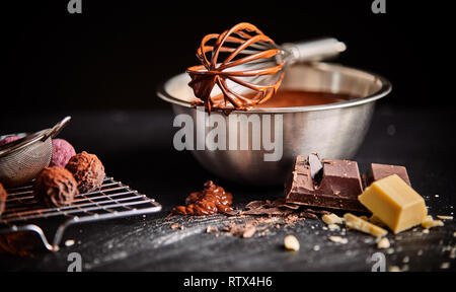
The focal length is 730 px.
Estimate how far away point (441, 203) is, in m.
0.584
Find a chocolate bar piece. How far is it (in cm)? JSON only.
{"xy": [326, 187], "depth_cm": 55.9}
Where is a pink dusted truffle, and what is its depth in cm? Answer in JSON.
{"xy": [61, 152], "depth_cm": 59.5}
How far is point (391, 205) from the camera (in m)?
0.526
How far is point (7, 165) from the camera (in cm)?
54.1
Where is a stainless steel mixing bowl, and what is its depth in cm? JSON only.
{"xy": [297, 122], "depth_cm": 58.0}
